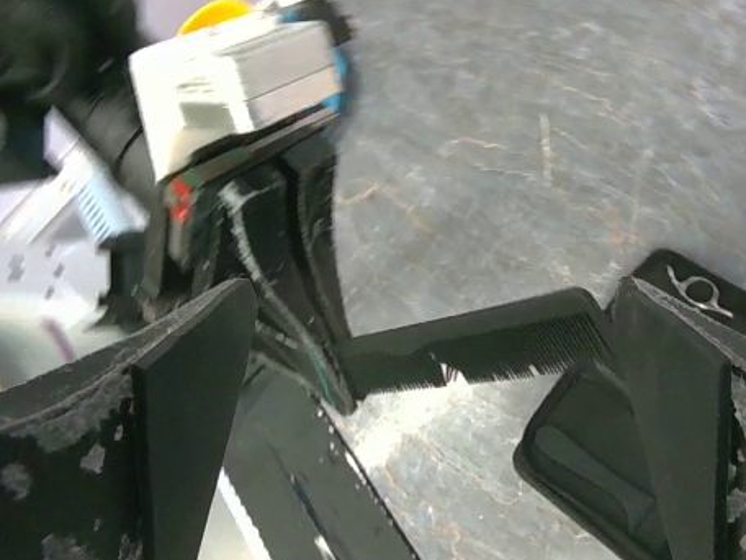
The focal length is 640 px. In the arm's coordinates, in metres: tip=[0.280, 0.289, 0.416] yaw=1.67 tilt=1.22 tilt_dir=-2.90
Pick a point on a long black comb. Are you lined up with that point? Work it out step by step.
Long black comb: pixel (545, 334)
Spot straight below the gripper: (506, 331)
Error right in the picture ≈ 0.013 m
Error up in the picture ≈ -0.002 m
Picture right, in the arm's axes = (cos(yaw), sin(yaw)) = (cos(1.67), sin(1.67)) = (-0.099, 0.995)
Picture up, in the arm's axes = (-sin(yaw), cos(yaw)) = (-0.995, -0.099)
Move = error right × picture right + error up × picture up = 0.013 × (-0.099, 0.995) + (-0.002) × (-0.995, -0.099) = (0.001, 0.013) m
Goal = tip + move = (0.280, 0.289) + (0.001, 0.013) = (0.281, 0.302) m
Distance to move = √(0.001² + 0.013²) = 0.013 m
Lined up (within 0.02 m)? 0.013 < 0.02, so yes
